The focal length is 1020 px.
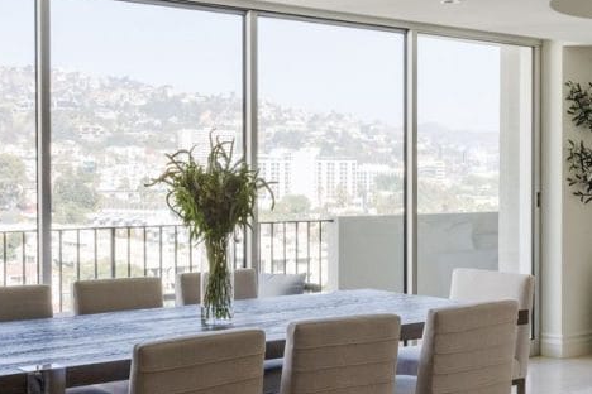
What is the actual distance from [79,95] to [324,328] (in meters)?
2.69

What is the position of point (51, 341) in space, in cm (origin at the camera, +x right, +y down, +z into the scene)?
(-89, 53, 367)

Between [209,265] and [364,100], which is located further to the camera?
[364,100]

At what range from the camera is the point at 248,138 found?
249 inches

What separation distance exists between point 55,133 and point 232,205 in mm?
1829

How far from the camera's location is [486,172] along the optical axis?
793 cm

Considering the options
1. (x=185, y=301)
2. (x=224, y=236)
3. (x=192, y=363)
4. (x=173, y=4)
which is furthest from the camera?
(x=173, y=4)

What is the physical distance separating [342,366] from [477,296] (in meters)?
1.88

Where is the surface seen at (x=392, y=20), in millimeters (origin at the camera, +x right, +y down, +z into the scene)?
(657, -1211, 7062)

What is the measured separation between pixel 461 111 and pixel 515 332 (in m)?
3.73

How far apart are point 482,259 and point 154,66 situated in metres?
3.28

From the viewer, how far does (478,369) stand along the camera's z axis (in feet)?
13.2

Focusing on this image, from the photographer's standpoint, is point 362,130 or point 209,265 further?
point 362,130

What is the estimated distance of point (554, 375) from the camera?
7.34 m

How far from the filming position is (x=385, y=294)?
5.17m

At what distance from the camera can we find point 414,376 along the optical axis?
15.2 ft

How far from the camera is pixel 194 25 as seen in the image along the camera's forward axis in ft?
20.0

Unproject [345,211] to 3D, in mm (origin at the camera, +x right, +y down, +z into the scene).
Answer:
(330, 97, 6917)

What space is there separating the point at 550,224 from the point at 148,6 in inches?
152

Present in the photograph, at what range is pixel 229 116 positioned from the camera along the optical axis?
6276mm

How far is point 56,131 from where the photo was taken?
18.0 ft

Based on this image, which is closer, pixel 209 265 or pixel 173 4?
pixel 209 265

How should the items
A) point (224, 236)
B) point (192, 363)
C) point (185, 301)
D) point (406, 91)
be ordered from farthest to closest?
point (406, 91)
point (185, 301)
point (224, 236)
point (192, 363)
